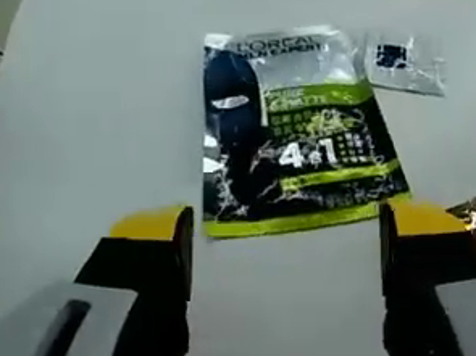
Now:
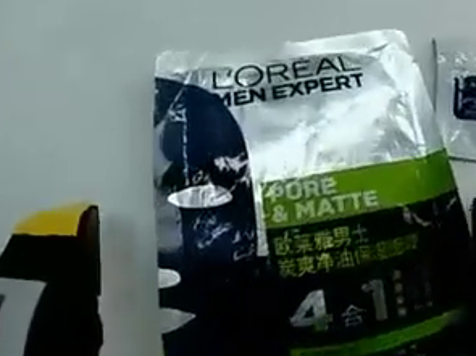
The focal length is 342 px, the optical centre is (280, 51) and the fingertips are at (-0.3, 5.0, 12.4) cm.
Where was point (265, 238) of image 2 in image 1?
[266, 117]
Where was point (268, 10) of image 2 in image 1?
[268, 14]
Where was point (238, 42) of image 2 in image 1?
[248, 30]
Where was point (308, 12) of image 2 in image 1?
[292, 15]
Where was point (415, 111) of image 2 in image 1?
[352, 61]
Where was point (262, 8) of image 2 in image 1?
[264, 14]
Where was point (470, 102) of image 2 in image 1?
[386, 57]
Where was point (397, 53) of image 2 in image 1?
[343, 35]
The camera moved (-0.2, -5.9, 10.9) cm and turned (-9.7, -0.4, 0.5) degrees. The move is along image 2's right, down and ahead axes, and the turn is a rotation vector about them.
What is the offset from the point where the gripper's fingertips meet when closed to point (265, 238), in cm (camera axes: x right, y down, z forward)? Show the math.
Same point in image 1: (266, 117)
Lens distortion: too large to triangulate
Depth by eye ≈ 10.4 cm
Right of the camera ≈ -0.5 cm
Down from the camera ≈ 6.4 cm
From the fingertips = (right, down, depth) - fingertips = (-0.5, 6.4, 10.4) - (-0.3, 5.0, 12.4) = (-0.2, 1.4, -2.0) cm
Between the fingers? maybe
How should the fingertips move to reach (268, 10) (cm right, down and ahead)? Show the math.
Same point in image 1: (268, 14)
Lens distortion: small
Without the rotation = (268, 14) rotated by (9.7, 0.4, -0.5) degrees = (269, -46)
Parallax in y = -46 - 10 = -56 px
Pixels from centre = -46 - 51 = -97 px
Depth = (focal length × move down - pixels from centre × move ahead) / parallax = (342 × (-5.9) - (-97) × 10.9) / (-56) = (-2017.8 - (-1057.3)) / (-56) = -960.5 / (-56) = 17.2 cm
Right of the camera = (x - centre x) × depth / focal length = (268 - 280) × 17.2 / 342 = -0.6 cm
Down from the camera = (y - centre y) × depth / focal length = (10 - 51) × 17.2 / 342 = -2.1 cm
From the fingertips = (right, down, depth) - fingertips = (-0.6, -2.1, 17.2) - (-0.3, 5.0, 12.4) = (-0.3, -7.1, 4.8) cm
Between the fingers? no
